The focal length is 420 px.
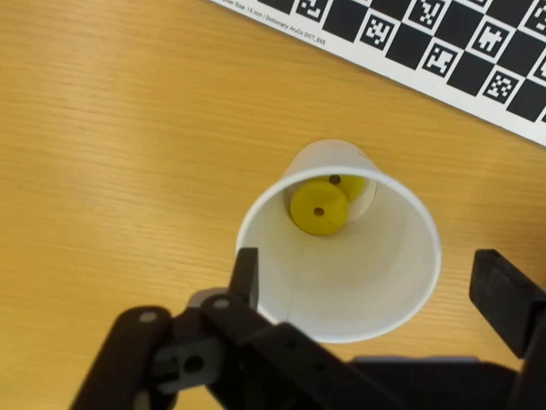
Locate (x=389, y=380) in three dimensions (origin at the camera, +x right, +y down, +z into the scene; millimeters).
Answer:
(25, 38, 88)

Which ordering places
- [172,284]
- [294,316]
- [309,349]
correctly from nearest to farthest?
[309,349], [294,316], [172,284]

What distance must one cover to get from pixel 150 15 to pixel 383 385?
0.243 meters

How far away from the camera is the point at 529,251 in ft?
0.940

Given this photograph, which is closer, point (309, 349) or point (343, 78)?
point (309, 349)

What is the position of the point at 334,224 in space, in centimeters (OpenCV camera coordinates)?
(4.0, 1.2, 26.9)

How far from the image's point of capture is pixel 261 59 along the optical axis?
254 millimetres

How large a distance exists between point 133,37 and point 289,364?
0.235 meters

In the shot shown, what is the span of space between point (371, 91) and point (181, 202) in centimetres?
14.8

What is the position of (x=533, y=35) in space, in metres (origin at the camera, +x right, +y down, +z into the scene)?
(0.146, -0.095, 0.229)

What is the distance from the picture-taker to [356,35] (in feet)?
0.787

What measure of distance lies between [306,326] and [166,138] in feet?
0.519

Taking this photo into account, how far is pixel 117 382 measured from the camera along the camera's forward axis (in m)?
0.087

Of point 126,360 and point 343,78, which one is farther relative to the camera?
point 343,78

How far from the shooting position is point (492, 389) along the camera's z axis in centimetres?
8.5

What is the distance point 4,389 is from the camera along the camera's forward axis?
0.388 meters

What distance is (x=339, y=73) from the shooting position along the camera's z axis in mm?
253

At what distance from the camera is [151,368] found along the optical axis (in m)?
0.097

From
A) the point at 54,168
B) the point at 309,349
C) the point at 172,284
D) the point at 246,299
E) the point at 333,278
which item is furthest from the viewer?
the point at 172,284

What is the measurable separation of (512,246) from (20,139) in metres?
0.347

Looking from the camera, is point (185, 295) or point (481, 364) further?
point (185, 295)

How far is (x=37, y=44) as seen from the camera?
0.870 ft

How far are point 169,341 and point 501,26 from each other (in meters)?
0.237
